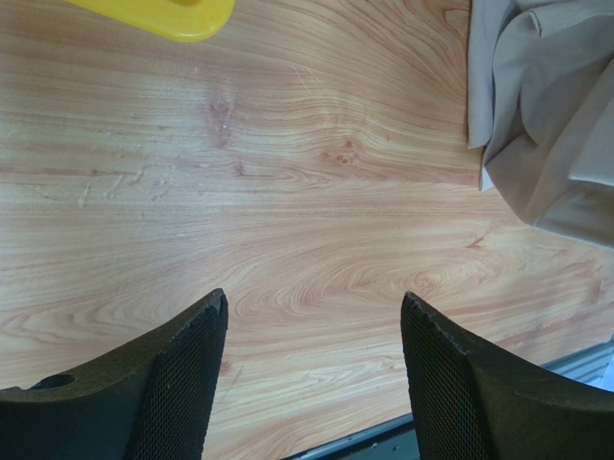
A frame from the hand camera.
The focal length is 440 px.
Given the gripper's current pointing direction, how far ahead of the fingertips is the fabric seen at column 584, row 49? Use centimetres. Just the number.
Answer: 23.2
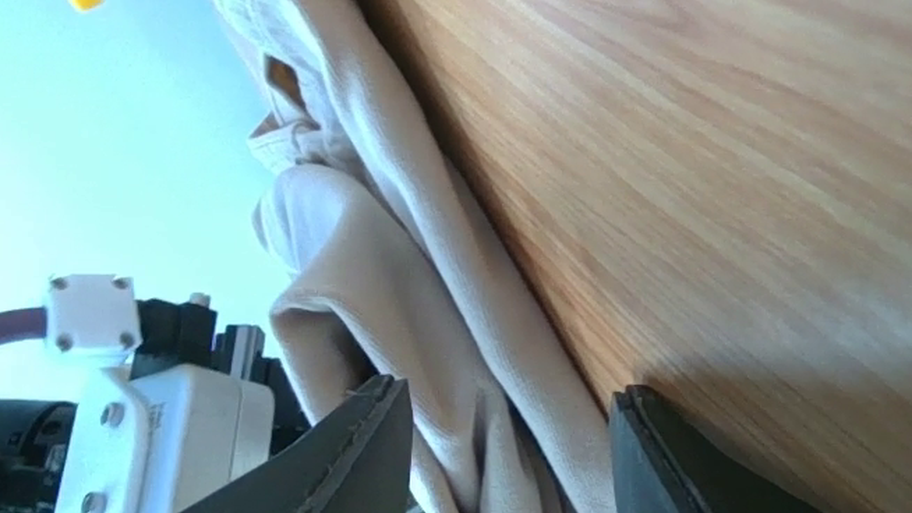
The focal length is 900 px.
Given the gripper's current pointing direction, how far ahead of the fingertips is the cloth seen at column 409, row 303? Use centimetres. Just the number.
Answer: 2.3
